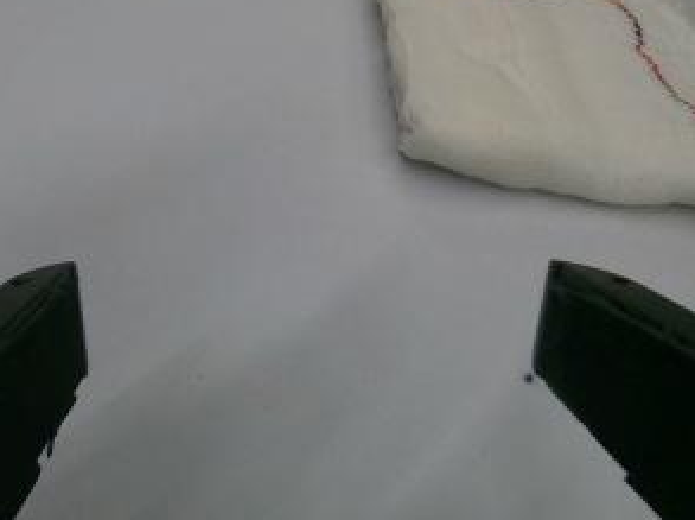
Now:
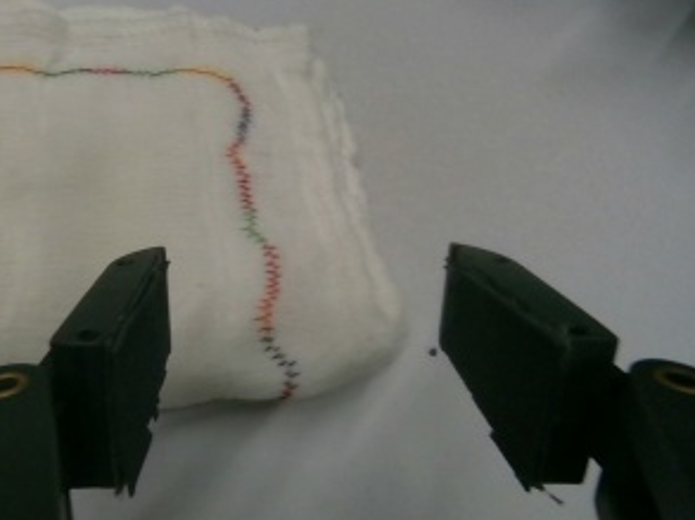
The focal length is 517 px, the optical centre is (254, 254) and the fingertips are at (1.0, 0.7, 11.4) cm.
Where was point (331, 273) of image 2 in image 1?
out of view
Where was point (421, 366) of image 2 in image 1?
out of view
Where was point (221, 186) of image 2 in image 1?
[642, 69]
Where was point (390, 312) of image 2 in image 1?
out of view
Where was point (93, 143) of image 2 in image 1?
[542, 33]
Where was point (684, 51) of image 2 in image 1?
out of view
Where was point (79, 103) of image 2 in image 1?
[519, 8]
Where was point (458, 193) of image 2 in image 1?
out of view
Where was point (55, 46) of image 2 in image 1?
out of view
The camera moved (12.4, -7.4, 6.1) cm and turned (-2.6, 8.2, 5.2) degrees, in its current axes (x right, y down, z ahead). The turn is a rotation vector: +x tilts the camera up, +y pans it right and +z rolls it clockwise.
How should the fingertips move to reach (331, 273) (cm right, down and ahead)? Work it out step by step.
Match in image 1: out of view, so can't triangulate
Depth by eye ≈ 14.4 cm
Right of the camera = (x - centre x) × depth / focal length = (331 - 254) × 14.4 / 517 = 2.1 cm
Down from the camera = (y - centre y) × depth / focal length = (273 - 254) × 14.4 / 517 = 0.5 cm
Offset = (right, down, depth) - fingertips = (2.1, 0.5, 14.4) - (1.0, 0.7, 11.4) = (1.1, -0.2, 3.0) cm
Is that point where the fingertips would close? no
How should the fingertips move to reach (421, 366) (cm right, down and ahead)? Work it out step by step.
Match in image 1: out of view, so can't triangulate
Depth by eye ≈ 14.6 cm
Right of the camera = (x - centre x) × depth / focal length = (421 - 254) × 14.6 / 517 = 4.7 cm
Down from the camera = (y - centre y) × depth / focal length = (366 - 254) × 14.6 / 517 = 3.2 cm
Offset = (right, down, depth) - fingertips = (4.7, 3.2, 14.6) - (1.0, 0.7, 11.4) = (3.7, 2.5, 3.2) cm
Is that point where the fingertips would close? no
